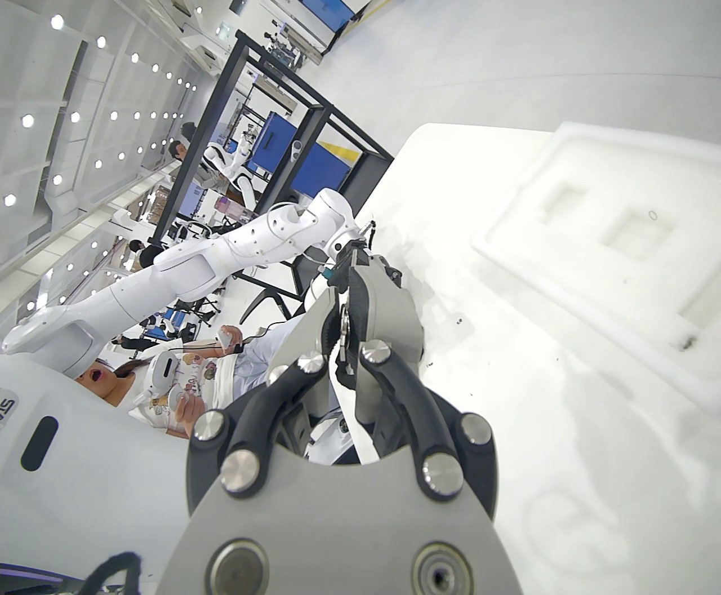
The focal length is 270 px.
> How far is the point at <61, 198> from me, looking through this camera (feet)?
14.3
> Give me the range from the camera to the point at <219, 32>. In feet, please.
15.8
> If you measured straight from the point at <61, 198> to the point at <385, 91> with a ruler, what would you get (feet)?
18.7
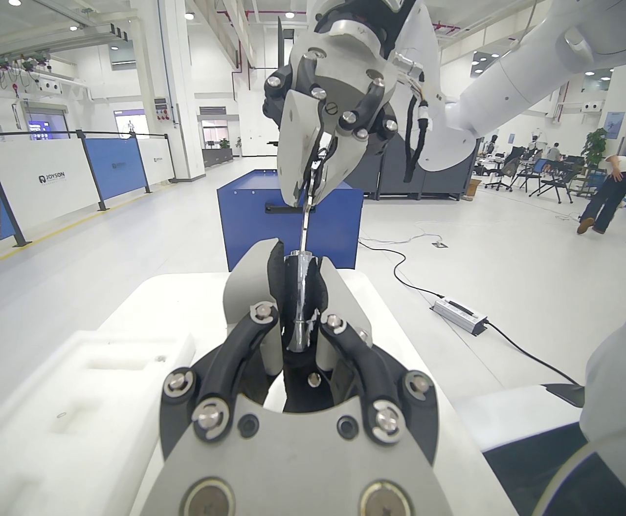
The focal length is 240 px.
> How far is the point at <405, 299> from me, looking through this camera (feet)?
5.2
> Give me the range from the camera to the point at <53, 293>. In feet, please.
5.2
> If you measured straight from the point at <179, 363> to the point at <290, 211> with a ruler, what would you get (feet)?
1.4
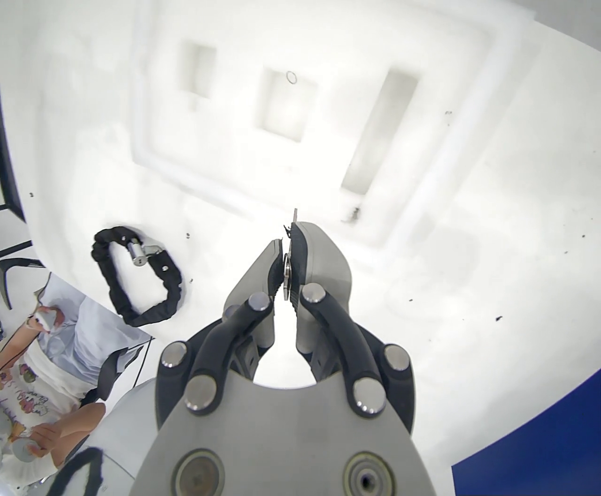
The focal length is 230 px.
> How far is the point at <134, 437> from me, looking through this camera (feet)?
1.4
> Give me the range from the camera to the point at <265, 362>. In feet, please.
1.3
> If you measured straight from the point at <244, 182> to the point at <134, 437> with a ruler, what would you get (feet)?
1.8
